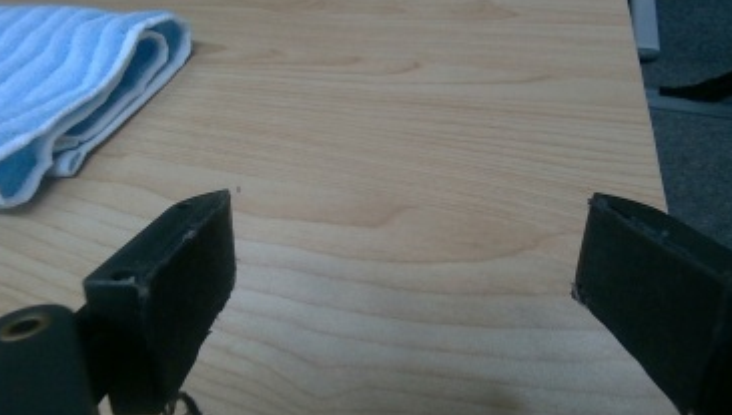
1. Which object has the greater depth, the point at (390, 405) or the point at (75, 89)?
the point at (75, 89)
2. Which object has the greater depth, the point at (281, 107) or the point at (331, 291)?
the point at (281, 107)
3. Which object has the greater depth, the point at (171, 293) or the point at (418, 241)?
the point at (418, 241)
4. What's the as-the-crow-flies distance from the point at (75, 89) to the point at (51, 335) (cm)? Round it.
19 cm
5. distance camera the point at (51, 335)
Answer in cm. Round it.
6 cm
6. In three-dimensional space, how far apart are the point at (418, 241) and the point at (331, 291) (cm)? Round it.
4 cm
